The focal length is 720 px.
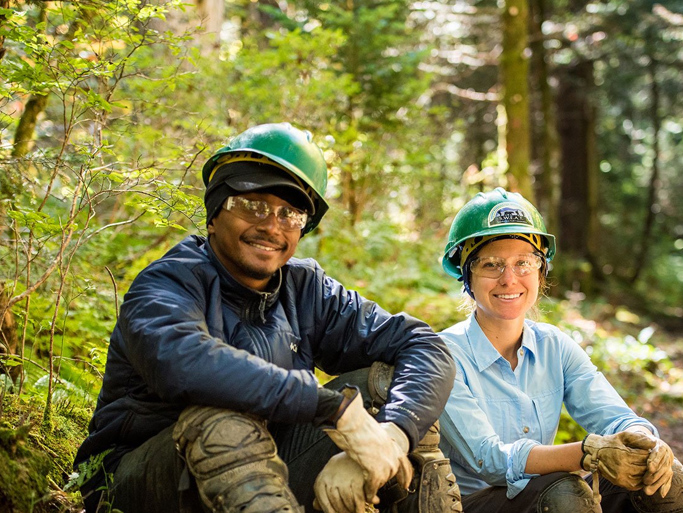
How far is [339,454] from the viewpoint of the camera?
8.20 feet

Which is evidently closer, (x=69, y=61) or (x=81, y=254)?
(x=69, y=61)

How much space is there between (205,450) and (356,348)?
88 centimetres

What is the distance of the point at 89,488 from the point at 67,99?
13.2 feet

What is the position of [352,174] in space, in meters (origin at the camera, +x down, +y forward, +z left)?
(-1.00, 8.79, -0.14)

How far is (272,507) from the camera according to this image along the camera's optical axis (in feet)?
7.53

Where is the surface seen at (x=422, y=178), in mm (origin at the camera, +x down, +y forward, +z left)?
(-1054, 9681, -1099)

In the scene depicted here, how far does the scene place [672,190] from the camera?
81.0 feet

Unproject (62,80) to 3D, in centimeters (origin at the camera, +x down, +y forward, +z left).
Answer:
(-93, 391, 146)

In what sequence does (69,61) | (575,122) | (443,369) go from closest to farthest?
(443,369) < (69,61) < (575,122)

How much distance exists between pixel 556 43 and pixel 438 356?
1305cm

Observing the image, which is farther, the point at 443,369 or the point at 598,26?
the point at 598,26

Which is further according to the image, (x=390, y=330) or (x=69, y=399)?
(x=69, y=399)

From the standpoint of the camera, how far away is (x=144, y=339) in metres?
2.42

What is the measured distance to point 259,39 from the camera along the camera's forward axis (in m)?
10.8

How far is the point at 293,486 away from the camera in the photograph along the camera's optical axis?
285 centimetres

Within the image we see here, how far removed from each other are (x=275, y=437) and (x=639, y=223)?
829 inches

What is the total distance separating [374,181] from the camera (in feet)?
30.0

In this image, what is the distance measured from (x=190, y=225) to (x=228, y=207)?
3.56 meters

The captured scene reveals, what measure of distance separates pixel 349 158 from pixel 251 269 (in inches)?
225

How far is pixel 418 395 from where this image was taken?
2690mm

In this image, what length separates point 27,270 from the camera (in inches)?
133

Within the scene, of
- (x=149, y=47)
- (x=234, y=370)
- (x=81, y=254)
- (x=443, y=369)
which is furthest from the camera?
(x=149, y=47)
